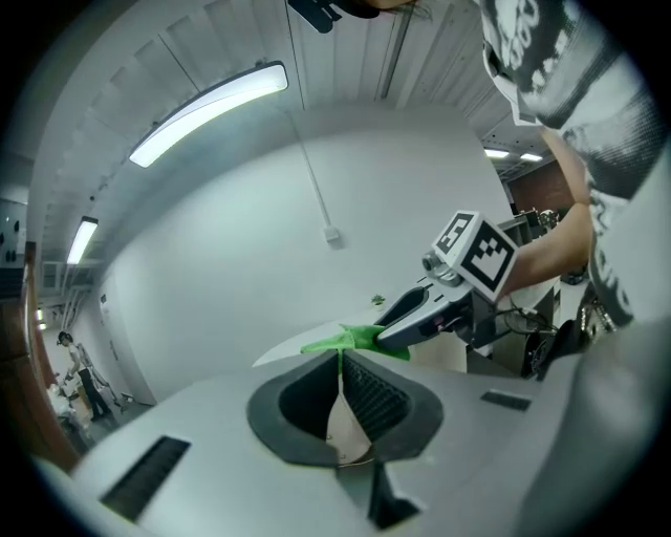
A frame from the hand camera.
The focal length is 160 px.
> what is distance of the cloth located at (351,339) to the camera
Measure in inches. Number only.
6.5
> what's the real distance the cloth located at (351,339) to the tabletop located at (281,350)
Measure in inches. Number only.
32.8
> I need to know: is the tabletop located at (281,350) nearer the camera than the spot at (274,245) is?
yes
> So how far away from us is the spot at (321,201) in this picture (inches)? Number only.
42.6
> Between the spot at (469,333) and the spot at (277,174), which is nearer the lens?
spot at (469,333)
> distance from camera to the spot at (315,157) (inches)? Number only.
42.6
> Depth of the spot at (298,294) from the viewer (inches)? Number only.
42.4
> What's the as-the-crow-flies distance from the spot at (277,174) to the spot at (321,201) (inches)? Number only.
16.9
